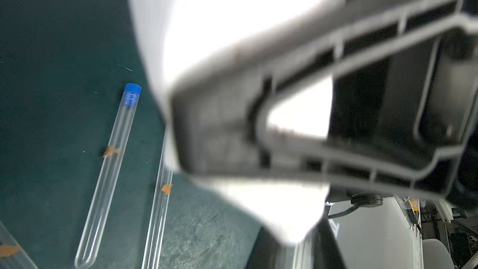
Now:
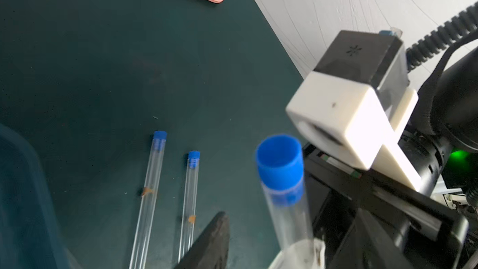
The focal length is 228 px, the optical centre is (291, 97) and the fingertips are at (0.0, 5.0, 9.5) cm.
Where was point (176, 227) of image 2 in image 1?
[148, 197]
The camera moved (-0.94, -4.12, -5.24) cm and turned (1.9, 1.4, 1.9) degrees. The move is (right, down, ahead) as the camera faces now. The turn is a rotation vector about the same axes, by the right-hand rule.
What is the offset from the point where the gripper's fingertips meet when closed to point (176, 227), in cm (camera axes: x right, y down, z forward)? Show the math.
Match in image 1: (148, 197)
Lens distortion: small
Without the rotation = (148, 197) rotated by (-1.9, -1.4, -1.9) degrees = (141, 213)
Shift in x = 141 - 176 = -35 px
Pixels from centre = 141 - 291 = -150 px
Depth = (focal length * move right - pixels from centre * move ahead) / shift = (228 * (-0.94) - (-150) * (-5.24)) / (-35) = (-214.32 - 786) / (-35) = -1000.32 / (-35) = 28.6 cm
Right of the camera ≈ -14.4 cm
Down from the camera ≈ 15.3 cm
Offset = (right, down, depth) - fingertips = (-14.4, 15.3, 28.6) - (0.0, 5.0, 9.5) = (-14.4, 10.3, 19.1) cm
Between the fingers? no
